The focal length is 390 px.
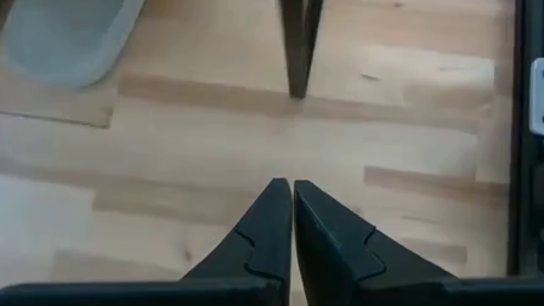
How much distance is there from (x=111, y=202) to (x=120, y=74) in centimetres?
9.4

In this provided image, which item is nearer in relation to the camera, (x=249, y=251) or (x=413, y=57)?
(x=249, y=251)

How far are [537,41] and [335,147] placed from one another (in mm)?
155

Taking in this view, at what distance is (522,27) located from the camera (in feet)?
0.902

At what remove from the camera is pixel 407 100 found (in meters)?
0.278

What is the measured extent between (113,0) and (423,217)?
0.260 meters

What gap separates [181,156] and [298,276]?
114mm

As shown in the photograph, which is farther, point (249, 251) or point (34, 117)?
point (34, 117)

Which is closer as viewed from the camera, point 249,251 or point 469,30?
point 249,251

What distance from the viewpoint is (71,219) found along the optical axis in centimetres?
27.7

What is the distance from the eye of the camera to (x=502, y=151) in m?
0.270

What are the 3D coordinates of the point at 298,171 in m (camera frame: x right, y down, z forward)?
(0.018, 0.013, 0.275)

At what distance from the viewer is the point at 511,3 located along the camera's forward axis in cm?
28.4

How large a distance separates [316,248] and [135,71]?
247 mm

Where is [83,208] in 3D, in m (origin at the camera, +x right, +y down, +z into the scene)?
(-0.133, 0.039, 0.277)

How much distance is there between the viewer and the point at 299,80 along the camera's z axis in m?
0.254

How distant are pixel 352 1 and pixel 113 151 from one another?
0.677 ft

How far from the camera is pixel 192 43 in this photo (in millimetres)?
290

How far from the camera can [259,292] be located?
3.5cm

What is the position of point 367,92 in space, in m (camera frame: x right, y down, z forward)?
(0.067, -0.043, 0.280)

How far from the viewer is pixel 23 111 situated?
288mm
